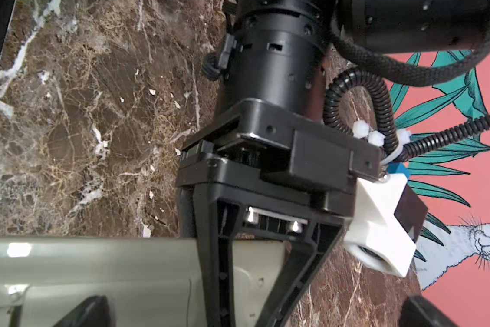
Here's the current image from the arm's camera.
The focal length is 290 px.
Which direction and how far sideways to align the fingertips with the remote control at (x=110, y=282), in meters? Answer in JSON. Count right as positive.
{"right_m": -0.051}
